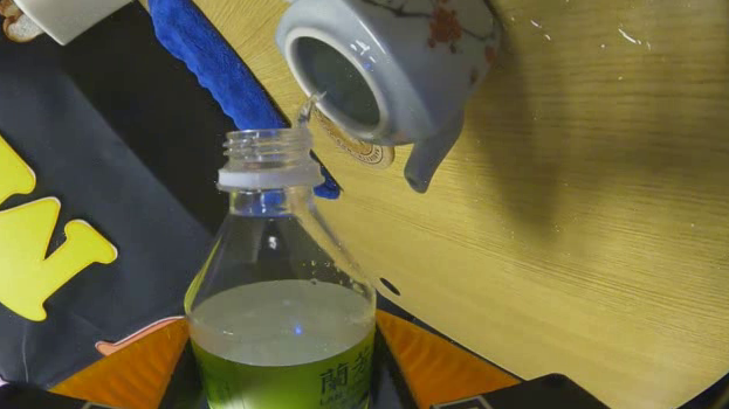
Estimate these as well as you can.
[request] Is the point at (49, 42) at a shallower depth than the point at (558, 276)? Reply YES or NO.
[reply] NO.
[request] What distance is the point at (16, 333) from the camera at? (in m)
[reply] 0.439 metres.
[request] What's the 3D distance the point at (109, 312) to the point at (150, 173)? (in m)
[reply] 0.320 metres.
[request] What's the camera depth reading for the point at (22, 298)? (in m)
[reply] 0.429 metres.
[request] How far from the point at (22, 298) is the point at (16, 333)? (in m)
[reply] 0.117 metres.
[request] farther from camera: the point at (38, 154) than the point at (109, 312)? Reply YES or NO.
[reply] NO.
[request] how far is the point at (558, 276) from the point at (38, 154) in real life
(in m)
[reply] 0.661 metres.
